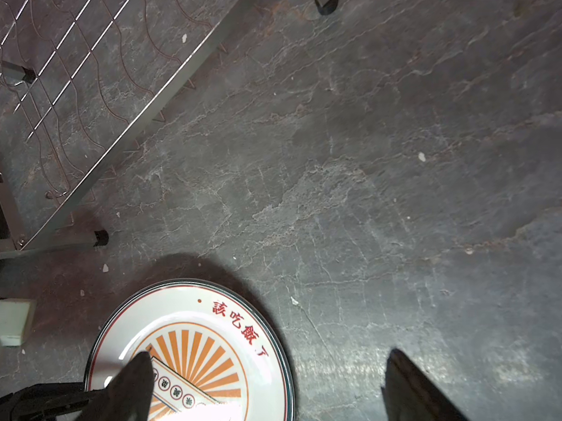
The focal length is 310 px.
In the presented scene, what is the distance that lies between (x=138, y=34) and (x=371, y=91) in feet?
0.803

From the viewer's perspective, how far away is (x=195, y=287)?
0.276 m

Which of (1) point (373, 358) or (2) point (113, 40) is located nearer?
(1) point (373, 358)

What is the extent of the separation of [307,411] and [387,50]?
0.873ft

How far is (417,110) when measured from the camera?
0.218 meters

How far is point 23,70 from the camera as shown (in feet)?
1.182

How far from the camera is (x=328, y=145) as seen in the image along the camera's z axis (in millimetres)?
241

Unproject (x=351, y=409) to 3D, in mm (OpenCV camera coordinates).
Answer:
(52, 140, 242)

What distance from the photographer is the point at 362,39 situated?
0.752ft

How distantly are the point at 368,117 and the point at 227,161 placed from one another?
12.3 cm

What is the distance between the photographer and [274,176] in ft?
0.846

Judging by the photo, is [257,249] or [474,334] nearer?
[474,334]

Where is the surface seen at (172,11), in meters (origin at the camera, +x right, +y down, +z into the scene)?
(-0.107, -0.182, 0.290)

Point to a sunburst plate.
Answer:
(211, 357)

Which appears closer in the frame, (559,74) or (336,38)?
(559,74)

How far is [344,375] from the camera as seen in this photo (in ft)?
0.797

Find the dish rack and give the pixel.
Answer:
(163, 83)

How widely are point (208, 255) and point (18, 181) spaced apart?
1.017 feet

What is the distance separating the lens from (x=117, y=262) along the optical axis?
0.326 metres
